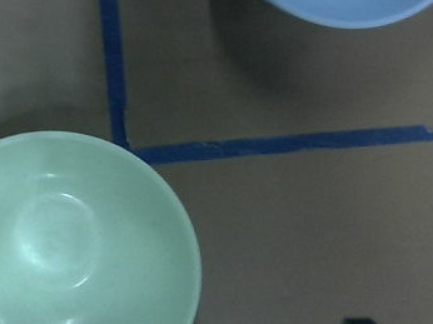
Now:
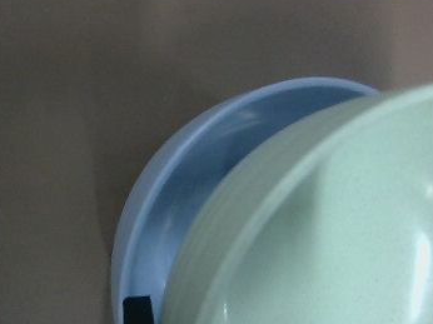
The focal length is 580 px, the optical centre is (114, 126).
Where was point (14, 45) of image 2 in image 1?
out of view
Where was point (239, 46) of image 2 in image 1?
out of view
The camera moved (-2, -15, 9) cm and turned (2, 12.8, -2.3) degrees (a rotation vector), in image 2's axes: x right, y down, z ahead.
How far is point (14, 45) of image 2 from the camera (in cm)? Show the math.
Same point in image 1: out of view, so can't triangulate
Depth by eye ≈ 20.9 cm
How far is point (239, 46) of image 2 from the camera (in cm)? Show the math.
Same point in image 1: out of view, so can't triangulate
Depth by eye ≈ 23.8 cm
